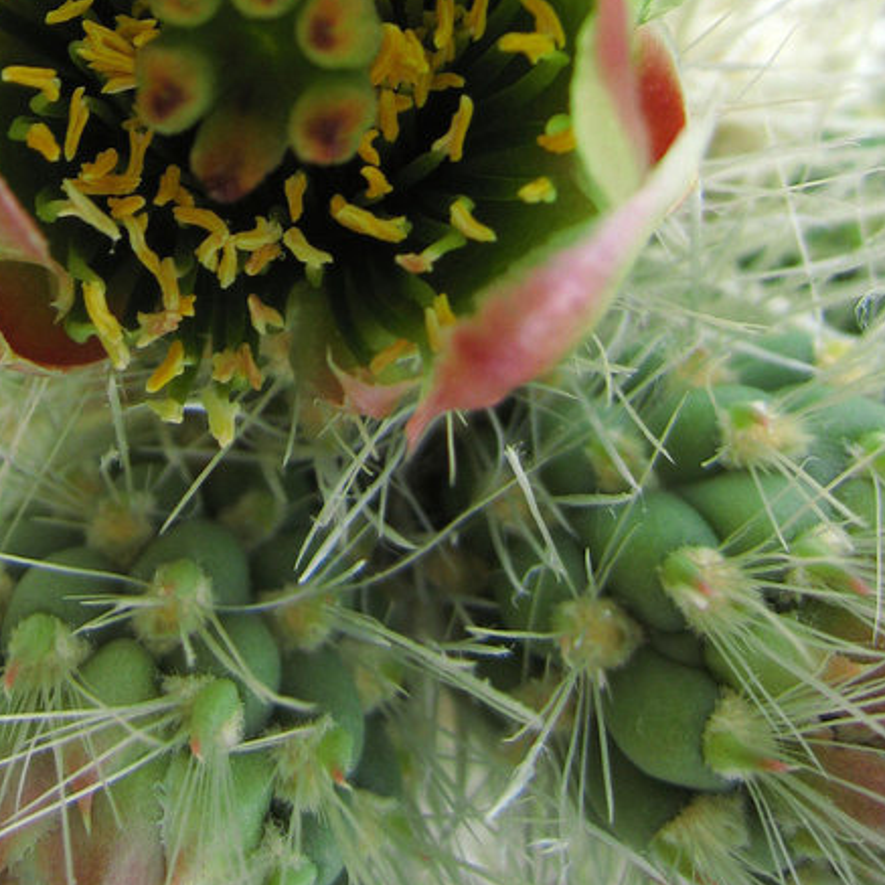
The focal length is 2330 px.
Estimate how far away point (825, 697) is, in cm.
8.6
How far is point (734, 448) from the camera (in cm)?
9.4
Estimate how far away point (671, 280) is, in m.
0.098
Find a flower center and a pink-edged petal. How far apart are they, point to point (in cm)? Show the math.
Flower center: pixel (286, 37), depth ≈ 8.6 cm
Pink-edged petal: pixel (566, 274), depth ≈ 7.4 cm
Difference in the image plane ≈ 1.2 cm
Depth difference = 8.6 − 7.4 = 1.2 cm
Straight-line distance = √(difference in the image plane² + depth difference²) = √(1.2² + 1.2²) = 1.7 cm
